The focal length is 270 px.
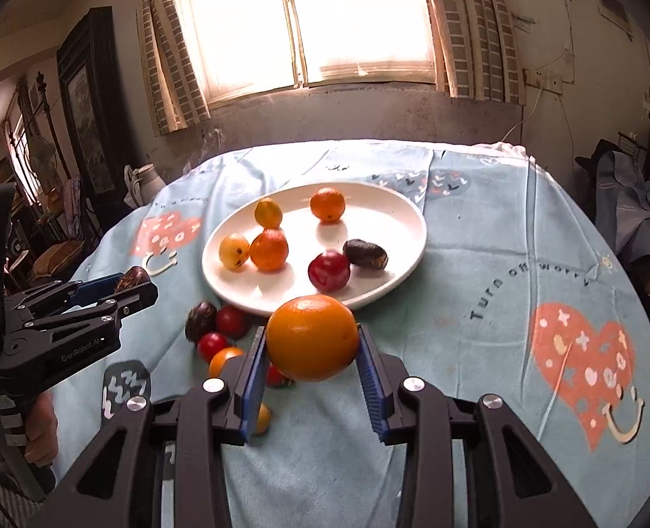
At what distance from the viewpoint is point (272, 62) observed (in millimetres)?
888

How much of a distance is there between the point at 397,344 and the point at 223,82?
4.489 feet

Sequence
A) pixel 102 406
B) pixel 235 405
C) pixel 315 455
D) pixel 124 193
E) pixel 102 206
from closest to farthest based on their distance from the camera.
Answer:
1. pixel 235 405
2. pixel 315 455
3. pixel 102 406
4. pixel 124 193
5. pixel 102 206

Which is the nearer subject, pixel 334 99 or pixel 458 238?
pixel 458 238

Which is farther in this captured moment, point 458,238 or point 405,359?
point 458,238

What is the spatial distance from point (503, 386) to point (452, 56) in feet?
2.861

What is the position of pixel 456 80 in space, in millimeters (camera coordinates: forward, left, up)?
(617, -410, 565)

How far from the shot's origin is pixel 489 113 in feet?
2.614

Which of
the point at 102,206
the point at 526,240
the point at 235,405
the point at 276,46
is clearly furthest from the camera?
the point at 102,206

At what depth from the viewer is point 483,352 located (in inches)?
7.11

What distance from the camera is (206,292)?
28.5cm

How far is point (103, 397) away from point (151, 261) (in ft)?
0.730

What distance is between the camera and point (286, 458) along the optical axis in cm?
14.7

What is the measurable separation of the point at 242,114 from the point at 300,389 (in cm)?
121.9

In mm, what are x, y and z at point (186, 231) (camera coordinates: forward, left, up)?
(386, 218, 52)

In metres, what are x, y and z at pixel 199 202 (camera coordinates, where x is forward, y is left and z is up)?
(0.457, 0.233, 0.115)

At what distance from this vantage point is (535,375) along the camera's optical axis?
149mm

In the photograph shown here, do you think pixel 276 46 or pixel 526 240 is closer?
pixel 526 240

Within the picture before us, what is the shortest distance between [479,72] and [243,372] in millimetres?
975

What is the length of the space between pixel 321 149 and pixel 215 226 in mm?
360

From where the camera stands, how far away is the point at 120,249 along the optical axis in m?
0.382

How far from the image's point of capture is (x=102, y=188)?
1.269 meters

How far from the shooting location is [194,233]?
379 millimetres
